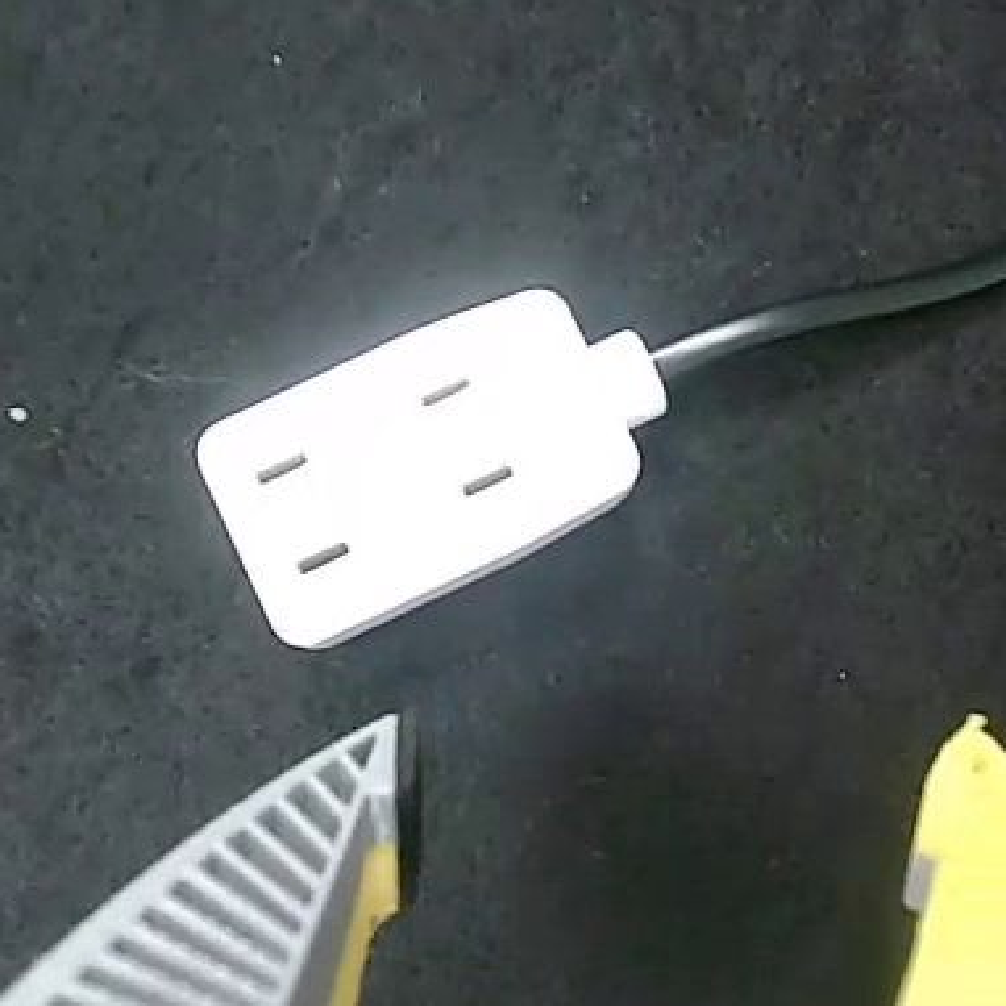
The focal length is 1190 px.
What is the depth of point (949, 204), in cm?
16.2
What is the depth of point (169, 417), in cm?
16.2
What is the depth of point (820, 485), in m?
0.161
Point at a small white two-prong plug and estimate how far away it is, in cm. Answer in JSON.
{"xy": [433, 459], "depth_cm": 14.3}
